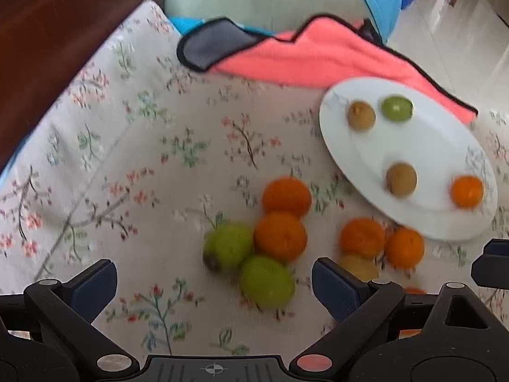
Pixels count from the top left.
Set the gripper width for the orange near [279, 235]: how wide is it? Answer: approximately 0.035 m
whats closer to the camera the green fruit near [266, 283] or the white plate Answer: the green fruit
